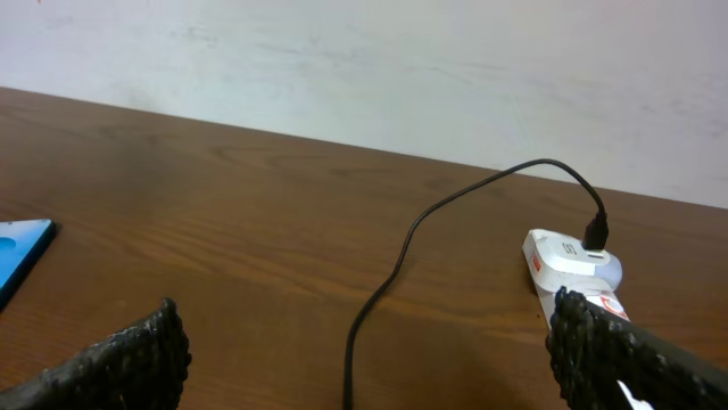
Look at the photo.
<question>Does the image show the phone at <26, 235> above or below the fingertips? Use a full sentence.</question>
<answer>In the image, the phone at <26, 235> is above the fingertips.</answer>
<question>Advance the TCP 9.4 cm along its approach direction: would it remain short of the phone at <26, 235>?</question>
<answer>yep</answer>
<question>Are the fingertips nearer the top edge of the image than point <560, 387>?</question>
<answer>Yep.</answer>
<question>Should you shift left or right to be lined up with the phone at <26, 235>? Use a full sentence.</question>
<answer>Compared with the jaws, the phone at <26, 235> is off to the left.</answer>
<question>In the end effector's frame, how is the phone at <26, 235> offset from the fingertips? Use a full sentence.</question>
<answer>The hand-frame displacement from the fingertips to the phone at <26, 235> is 31.9 cm left, 10.1 cm down and 23.0 cm forward.</answer>
